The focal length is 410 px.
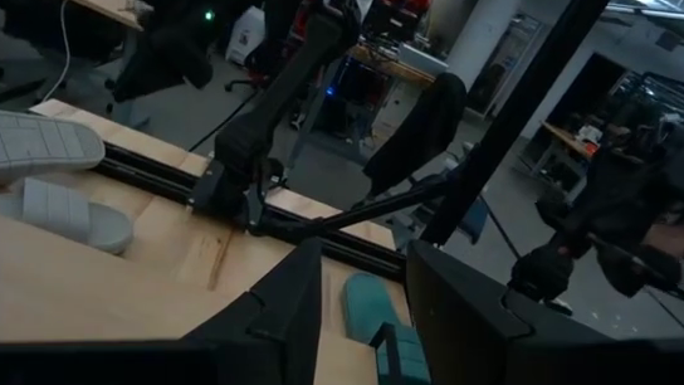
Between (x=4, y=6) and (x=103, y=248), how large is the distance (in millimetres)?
2740

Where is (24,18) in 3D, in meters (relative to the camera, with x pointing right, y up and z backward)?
(-1.889, 1.036, -2.330)

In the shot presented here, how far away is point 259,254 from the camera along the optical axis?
26.59 inches

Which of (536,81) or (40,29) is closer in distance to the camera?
(536,81)

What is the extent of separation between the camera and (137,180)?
67.6 cm

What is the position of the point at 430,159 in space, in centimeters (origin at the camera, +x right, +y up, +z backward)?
(51.8, 19.6, -240.9)

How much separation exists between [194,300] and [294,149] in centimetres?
257.7

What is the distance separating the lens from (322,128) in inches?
123.12

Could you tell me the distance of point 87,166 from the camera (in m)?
0.615

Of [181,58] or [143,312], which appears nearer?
[143,312]

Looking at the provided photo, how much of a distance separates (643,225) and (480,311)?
0.686 metres

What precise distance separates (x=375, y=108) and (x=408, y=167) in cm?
116.1

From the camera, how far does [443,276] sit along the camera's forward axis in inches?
3.26

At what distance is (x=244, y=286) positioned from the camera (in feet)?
1.969

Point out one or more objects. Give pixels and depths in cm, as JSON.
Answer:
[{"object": "shelf", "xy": [345, 371], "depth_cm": 35.3}]

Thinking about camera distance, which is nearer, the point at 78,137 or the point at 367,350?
the point at 367,350

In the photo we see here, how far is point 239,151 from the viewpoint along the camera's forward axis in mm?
650

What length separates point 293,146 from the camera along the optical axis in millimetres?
2885
